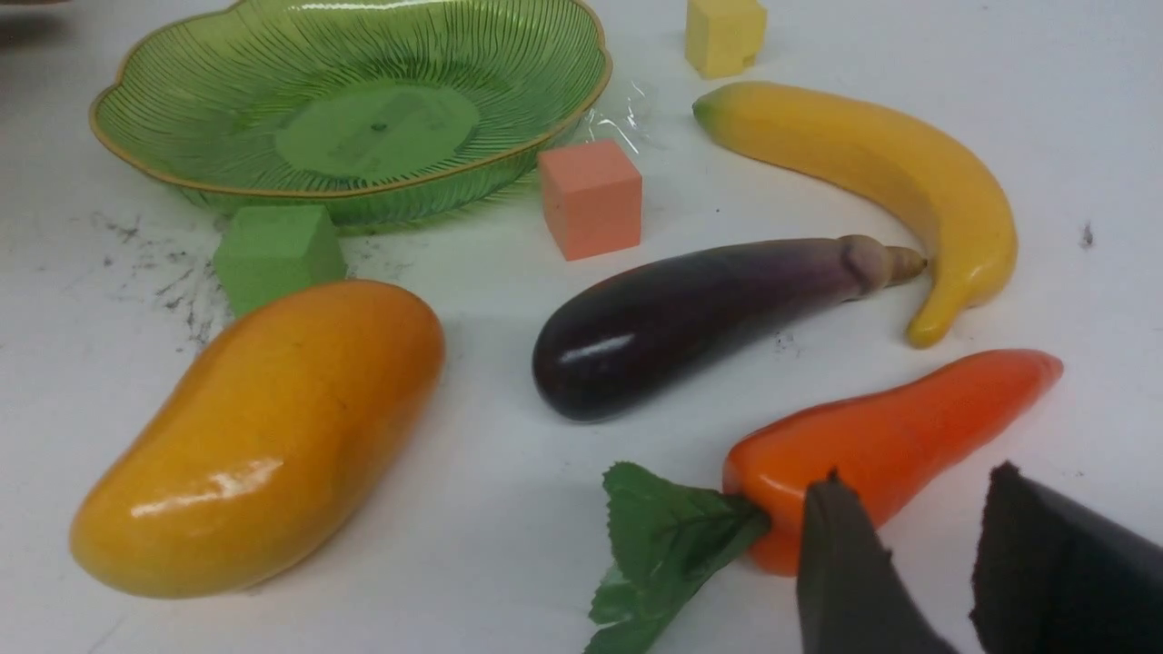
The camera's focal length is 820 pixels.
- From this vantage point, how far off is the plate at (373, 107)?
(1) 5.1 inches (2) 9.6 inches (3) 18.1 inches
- (3) 18.1 inches
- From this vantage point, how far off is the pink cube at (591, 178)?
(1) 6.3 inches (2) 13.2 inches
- (2) 13.2 inches
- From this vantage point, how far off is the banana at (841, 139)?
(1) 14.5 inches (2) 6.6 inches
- (1) 14.5 inches
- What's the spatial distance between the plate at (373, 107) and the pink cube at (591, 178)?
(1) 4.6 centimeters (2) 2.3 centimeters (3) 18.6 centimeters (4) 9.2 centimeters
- (3) 18.6 centimeters
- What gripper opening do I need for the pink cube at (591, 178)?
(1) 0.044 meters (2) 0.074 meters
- (1) 0.044 meters
